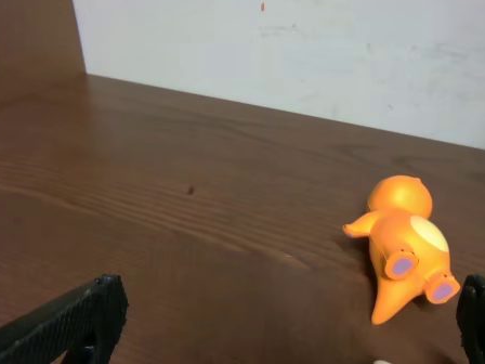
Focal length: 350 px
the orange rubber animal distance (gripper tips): 20 cm
